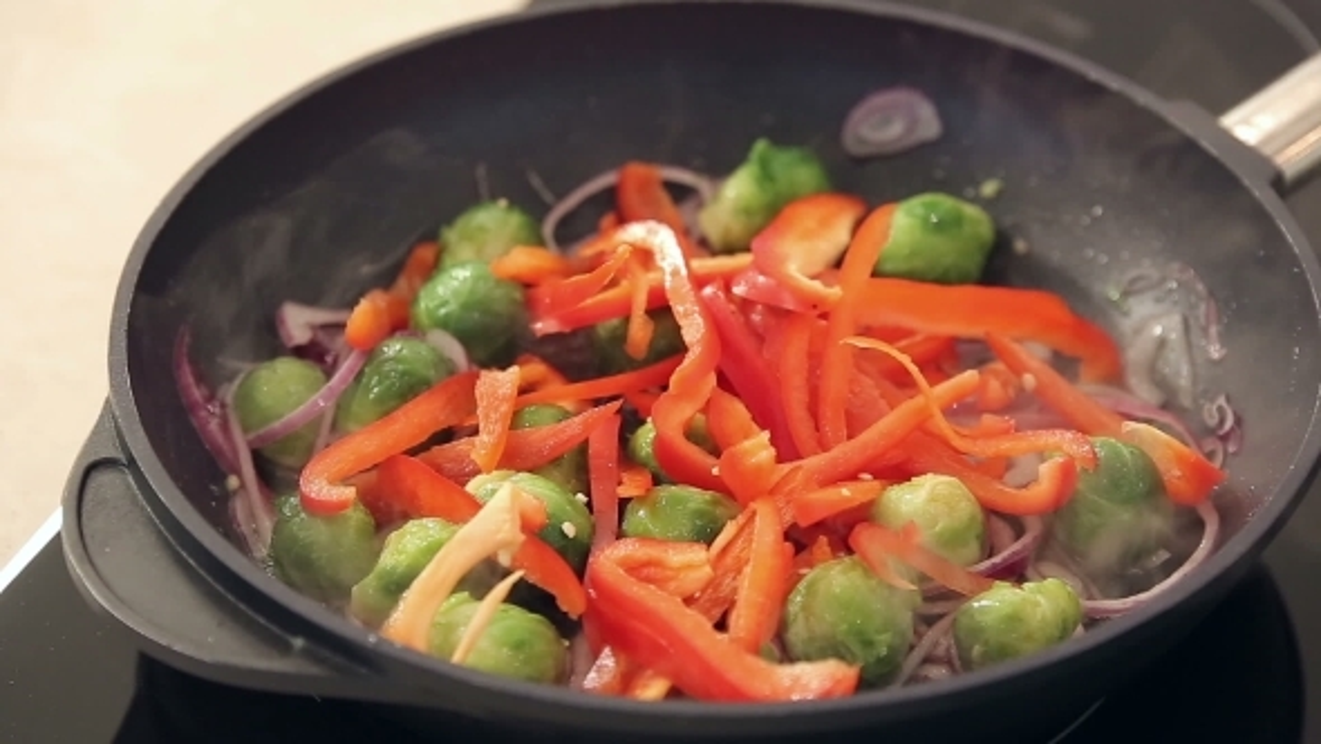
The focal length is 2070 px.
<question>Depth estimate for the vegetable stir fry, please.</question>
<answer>Roughly 49.1 centimetres</answer>
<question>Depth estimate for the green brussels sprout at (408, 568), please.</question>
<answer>Roughly 45.1 centimetres</answer>
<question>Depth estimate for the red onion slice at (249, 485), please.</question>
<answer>Roughly 49.5 centimetres</answer>
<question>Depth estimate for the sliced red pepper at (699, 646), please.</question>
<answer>Roughly 42.1 centimetres</answer>
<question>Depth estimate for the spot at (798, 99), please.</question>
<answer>Roughly 57.7 centimetres</answer>
